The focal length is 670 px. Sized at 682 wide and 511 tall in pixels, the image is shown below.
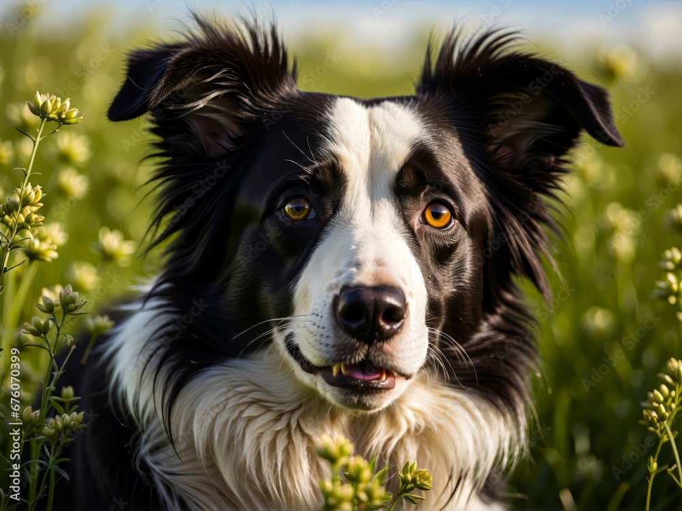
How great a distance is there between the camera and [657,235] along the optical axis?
5.46 meters

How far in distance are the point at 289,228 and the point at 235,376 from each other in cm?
73

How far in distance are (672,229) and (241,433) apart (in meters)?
2.36

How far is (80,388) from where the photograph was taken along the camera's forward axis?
11.2 feet

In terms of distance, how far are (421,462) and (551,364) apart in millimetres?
1741

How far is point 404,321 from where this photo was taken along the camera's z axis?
2.59 m

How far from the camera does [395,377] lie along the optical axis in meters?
2.71

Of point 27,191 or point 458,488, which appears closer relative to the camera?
point 27,191

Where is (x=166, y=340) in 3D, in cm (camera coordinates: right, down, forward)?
(-82, 40, 314)

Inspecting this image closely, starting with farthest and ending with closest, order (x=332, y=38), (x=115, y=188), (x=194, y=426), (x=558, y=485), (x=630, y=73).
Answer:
(x=332, y=38) > (x=115, y=188) > (x=630, y=73) > (x=558, y=485) > (x=194, y=426)

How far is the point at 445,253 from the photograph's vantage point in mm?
3066

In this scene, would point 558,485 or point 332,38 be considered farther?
point 332,38

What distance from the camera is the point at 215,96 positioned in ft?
10.6

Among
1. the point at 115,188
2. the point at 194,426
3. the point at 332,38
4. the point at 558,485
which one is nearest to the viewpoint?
the point at 194,426

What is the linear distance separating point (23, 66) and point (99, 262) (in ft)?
5.32

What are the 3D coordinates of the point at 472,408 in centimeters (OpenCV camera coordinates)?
(64, 74, 323)

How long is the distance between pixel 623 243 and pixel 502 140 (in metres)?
1.73

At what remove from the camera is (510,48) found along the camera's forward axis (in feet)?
11.6

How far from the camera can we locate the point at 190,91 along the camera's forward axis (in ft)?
10.8

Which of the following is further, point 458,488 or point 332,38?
point 332,38

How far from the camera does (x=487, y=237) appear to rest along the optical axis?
11.0 feet

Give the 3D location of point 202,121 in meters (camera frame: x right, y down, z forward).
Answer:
(-0.70, -0.68, 3.40)

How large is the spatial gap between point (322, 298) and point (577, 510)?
1869mm
